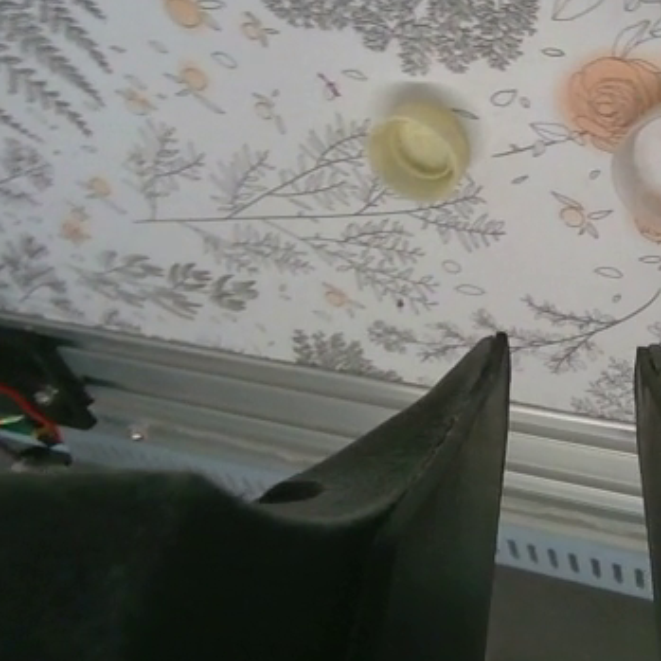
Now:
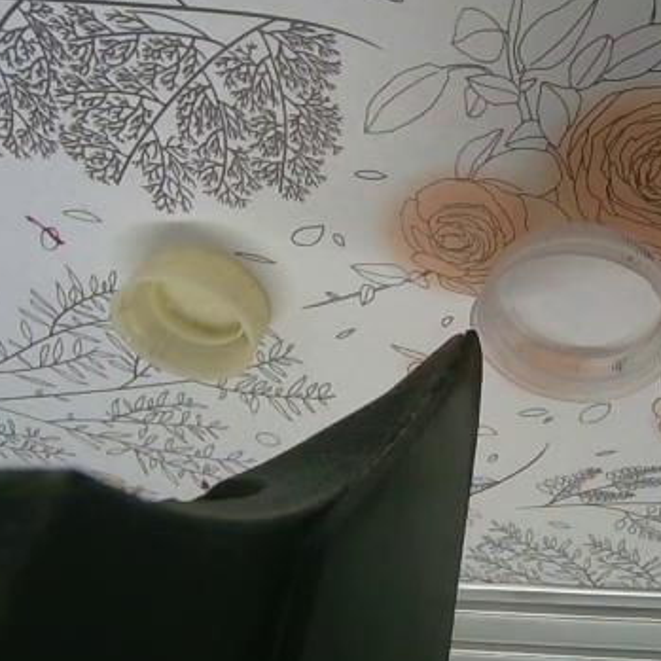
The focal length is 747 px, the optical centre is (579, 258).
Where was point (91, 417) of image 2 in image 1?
[331, 237]
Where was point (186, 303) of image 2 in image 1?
[413, 145]
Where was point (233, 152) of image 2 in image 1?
[462, 31]
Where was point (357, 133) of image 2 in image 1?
[547, 20]
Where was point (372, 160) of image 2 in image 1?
[555, 40]
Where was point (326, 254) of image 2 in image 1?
[514, 113]
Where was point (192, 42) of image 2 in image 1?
out of view
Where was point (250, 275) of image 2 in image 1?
[460, 127]
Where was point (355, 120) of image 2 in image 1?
[547, 10]
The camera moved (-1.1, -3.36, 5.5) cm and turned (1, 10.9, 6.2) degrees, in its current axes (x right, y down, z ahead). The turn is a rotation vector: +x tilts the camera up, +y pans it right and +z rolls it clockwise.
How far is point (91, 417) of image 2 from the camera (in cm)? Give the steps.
Same point in image 1: (331, 237)
Lens distortion: small
Corrected for the turn = (331, 237) rotated by (-1, -10.9, -6.2) degrees = (160, 286)
Shift in y = 286 - 417 = -131 px
Pixels from centre = 286 - 258 = 28 px
Depth = (focal length · move down - pixels from centre · move ahead) / shift = (747 · (-3.36) - 28 · 5.5) / (-131) = (-2509.92 - 154) / (-131) = -2663.92 / (-131) = 20.3 cm
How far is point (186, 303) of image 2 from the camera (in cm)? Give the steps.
Same point in image 1: (413, 145)
Lens distortion: small
Corrected for the turn = (413, 145) rotated by (-1, -10.9, -6.2) degrees = (245, 179)
Shift in y = 179 - 303 = -124 px
Pixels from centre = 179 - 258 = -79 px
Depth = (focal length · move down - pixels from centre · move ahead) / shift = (747 · (-3.36) - (-79) · 5.5) / (-124) = (-2509.92 - (-434.5)) / (-124) = -2075.42 / (-124) = 16.7 cm
